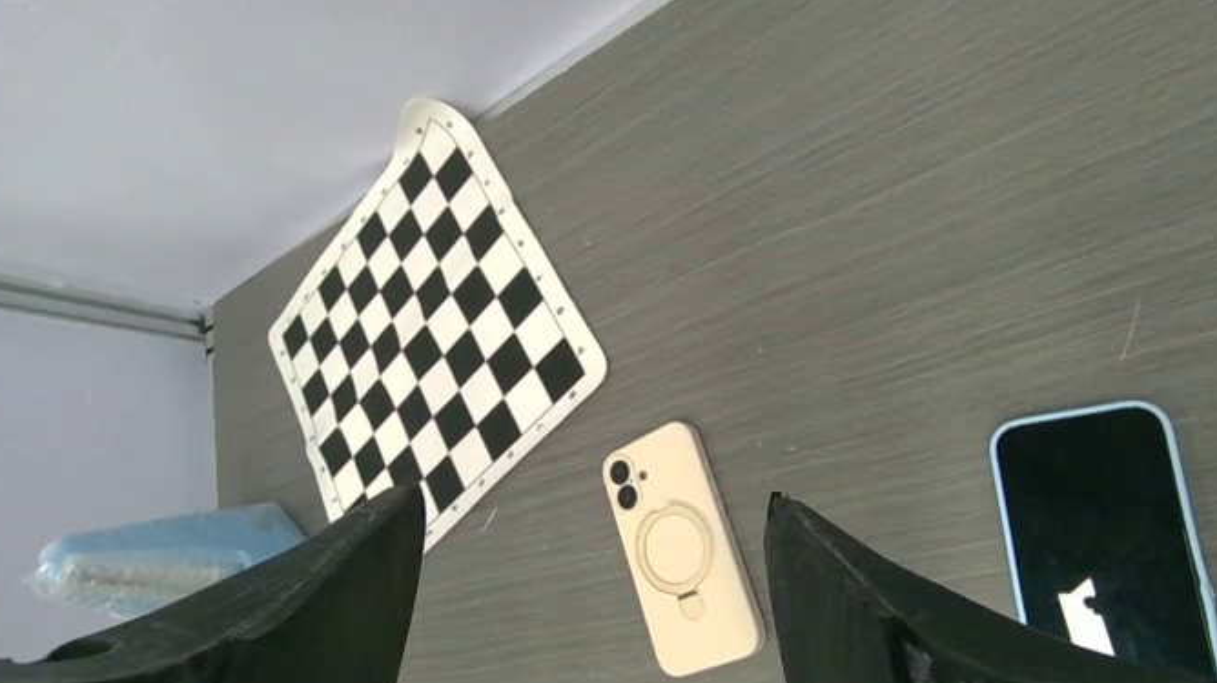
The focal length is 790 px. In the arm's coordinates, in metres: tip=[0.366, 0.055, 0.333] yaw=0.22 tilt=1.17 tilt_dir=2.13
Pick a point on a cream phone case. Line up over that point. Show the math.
Cream phone case: pixel (673, 527)
Going straight down, the gripper lands at: (993, 541)
Error right in the image: about -0.183 m
Error up in the image: about 0.010 m
Image right, in the arm's axes = (cos(yaw), sin(yaw)) = (cos(0.22), sin(0.22)) = (0.976, 0.218)
Image up, in the arm's axes = (-sin(yaw), cos(yaw)) = (-0.218, 0.976)
Move = error right * image right + error up * image up = -0.183 * (0.976, 0.218) + 0.010 * (-0.218, 0.976) = (-0.181, -0.030) m
New position = tip + move = (0.366, 0.055) + (-0.181, -0.030) = (0.185, 0.025) m
Distance to move = sqrt((-0.181)^2 + (-0.030)^2) = 0.183 m
Lined up to begin with (within 0.02 m)? 0.183 >= 0.02, so no
